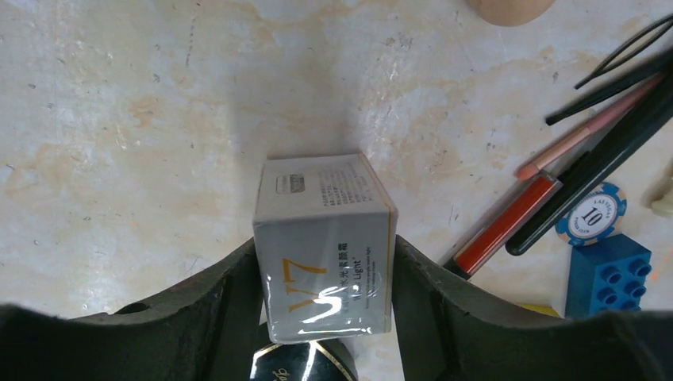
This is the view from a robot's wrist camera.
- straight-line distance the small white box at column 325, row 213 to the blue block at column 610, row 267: 18 centimetres
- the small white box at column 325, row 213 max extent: 7 centimetres
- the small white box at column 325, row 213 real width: 5 centimetres
